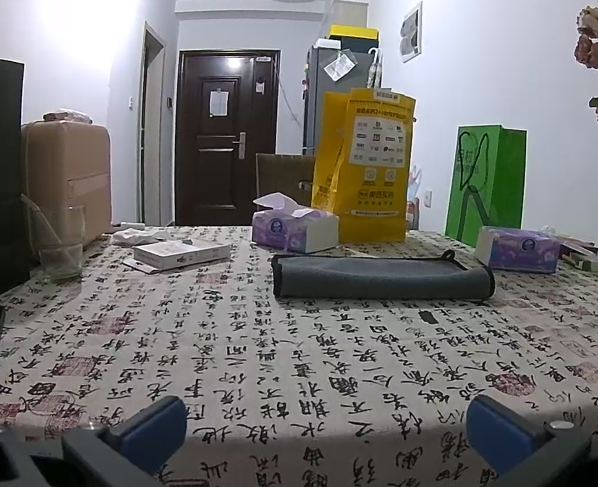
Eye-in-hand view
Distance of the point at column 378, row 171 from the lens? roughly 0.825 meters
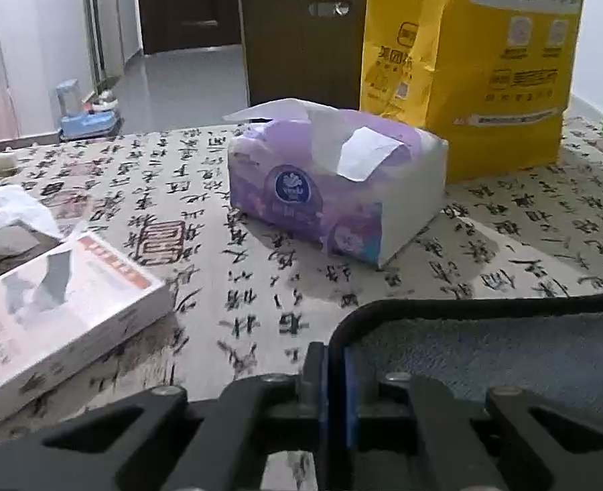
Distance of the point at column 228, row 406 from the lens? roughly 0.088 meters
